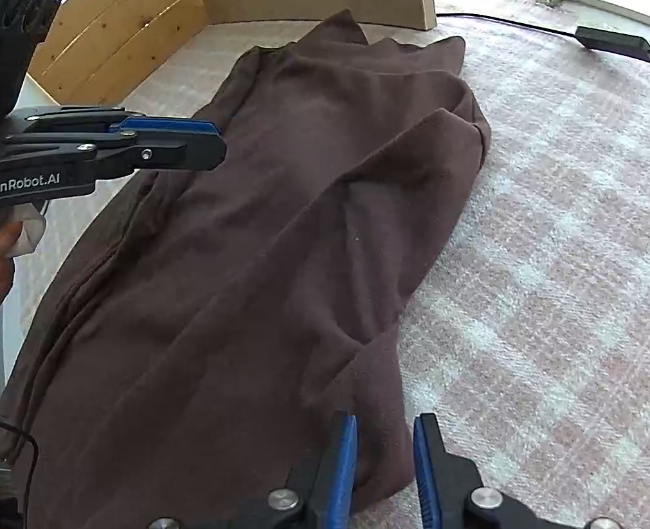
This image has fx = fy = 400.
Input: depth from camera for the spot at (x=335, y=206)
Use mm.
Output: roughly 209 millimeters
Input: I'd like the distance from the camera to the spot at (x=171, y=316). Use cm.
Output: roughly 23.5 centimeters
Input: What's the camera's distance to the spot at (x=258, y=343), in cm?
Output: roughly 19.8 centimeters
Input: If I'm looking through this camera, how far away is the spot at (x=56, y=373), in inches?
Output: roughly 10.9 inches
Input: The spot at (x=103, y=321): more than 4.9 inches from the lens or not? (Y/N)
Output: Y
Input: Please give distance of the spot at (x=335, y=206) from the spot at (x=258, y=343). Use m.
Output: roughly 0.082 meters
